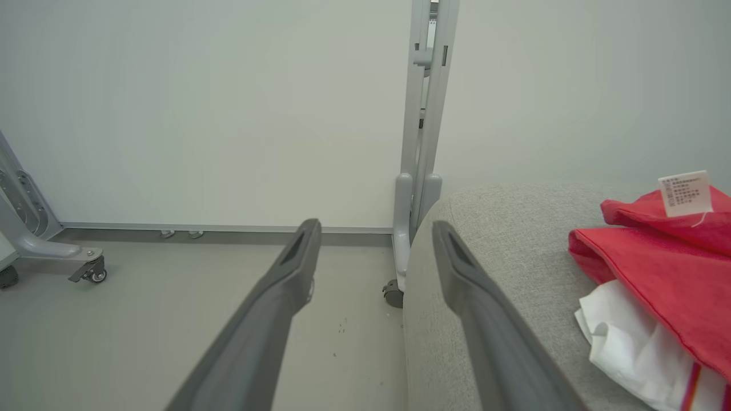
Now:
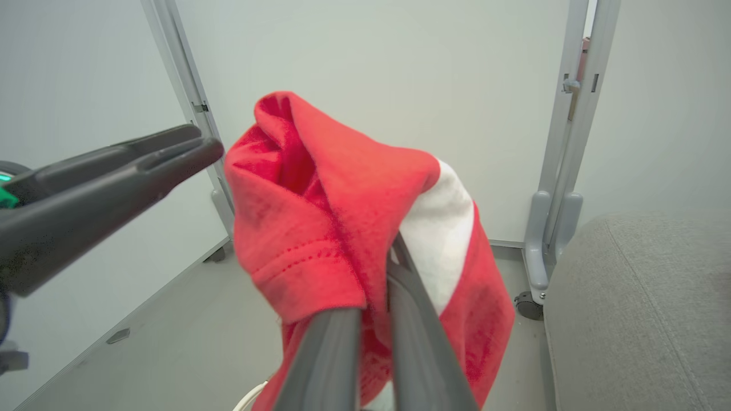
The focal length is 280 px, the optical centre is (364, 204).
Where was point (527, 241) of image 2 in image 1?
[396, 226]
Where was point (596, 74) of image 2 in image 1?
[445, 46]
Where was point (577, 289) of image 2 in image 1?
[420, 280]
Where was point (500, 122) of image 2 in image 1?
[356, 96]
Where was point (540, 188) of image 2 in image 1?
[402, 171]
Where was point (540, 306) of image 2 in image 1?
[403, 294]
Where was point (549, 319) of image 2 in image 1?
[404, 312]
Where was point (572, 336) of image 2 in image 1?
[416, 337]
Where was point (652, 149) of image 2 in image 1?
[498, 128]
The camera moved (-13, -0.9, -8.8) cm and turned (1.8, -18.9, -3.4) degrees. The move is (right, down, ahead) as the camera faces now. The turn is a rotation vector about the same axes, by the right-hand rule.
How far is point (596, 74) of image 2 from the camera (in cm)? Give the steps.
Same point in image 1: (445, 46)
Lens distortion: too large to triangulate
Estimated depth ≈ 53.8 cm
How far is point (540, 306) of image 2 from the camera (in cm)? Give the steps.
Same point in image 1: (403, 294)
Lens distortion: small
Corrected for the turn = (403, 294) rotated by (-1.8, 18.9, 3.4) degrees = (500, 320)
Disparity in x = 500 − 540 = -40 px
Pixels from centre = 500 − 364 = 136 px
Depth = (focal length × move right − pixels from centre × move ahead) / disparity = (280 × (-13) − 136 × (-8.8)) / (-40) = (-3640 − (-1196.8)) / (-40) = -2443.2 / (-40) = 61.1 cm
